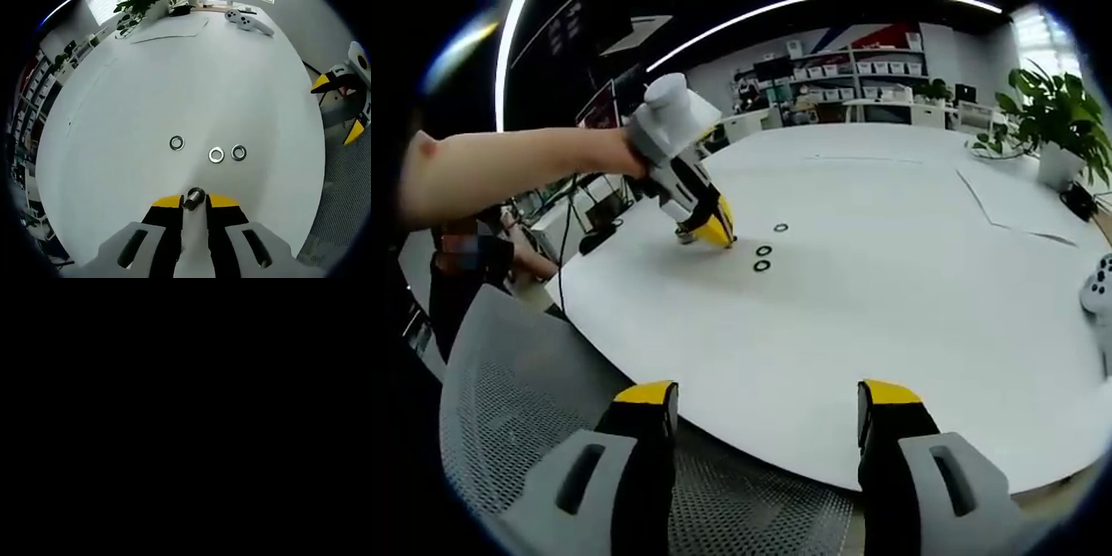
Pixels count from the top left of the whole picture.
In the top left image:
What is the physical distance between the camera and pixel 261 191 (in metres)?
0.124

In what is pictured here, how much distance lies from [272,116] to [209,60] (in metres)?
0.157

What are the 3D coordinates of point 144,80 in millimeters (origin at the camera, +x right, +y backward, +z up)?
(-92, -204, 117)

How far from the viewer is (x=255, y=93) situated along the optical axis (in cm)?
16.6

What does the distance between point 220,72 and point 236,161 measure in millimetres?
152

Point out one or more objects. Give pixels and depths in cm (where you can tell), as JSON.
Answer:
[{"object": "lone washer", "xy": [177, 142], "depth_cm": 15.7}, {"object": "white controller", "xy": [248, 21]}, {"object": "threaded stud", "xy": [193, 198], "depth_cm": 12.1}, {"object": "white table", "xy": [144, 92], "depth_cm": 19.3}, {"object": "potted plant", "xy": [134, 10]}]

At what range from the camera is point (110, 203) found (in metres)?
0.140

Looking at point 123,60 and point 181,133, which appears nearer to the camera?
point 181,133

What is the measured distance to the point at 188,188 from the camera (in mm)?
138

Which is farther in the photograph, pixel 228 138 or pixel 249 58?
pixel 249 58

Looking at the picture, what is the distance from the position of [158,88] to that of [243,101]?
5.54 inches

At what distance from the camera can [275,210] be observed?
11.2 cm

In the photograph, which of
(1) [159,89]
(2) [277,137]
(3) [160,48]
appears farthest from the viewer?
(3) [160,48]

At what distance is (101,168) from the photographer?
6.29 inches

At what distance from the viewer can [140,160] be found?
0.511ft

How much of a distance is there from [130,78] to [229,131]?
0.747 ft

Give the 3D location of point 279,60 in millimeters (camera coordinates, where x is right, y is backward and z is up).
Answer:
(206, -189, 191)

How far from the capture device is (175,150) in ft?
0.504
